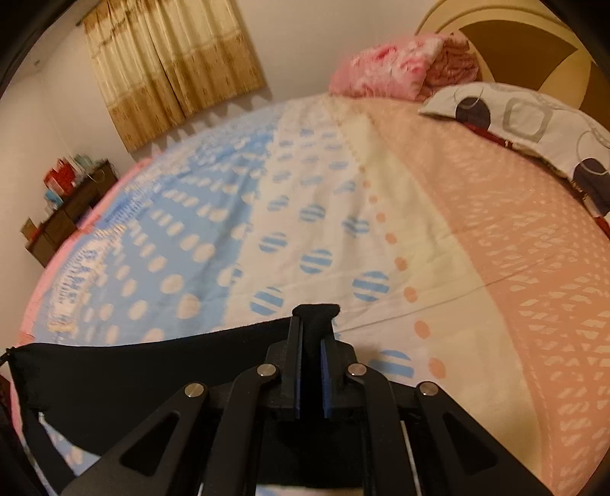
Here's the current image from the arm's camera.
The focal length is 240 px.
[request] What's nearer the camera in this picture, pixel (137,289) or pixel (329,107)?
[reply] pixel (137,289)
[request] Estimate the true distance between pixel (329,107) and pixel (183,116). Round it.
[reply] 167cm
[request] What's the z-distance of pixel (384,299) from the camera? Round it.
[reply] 17cm
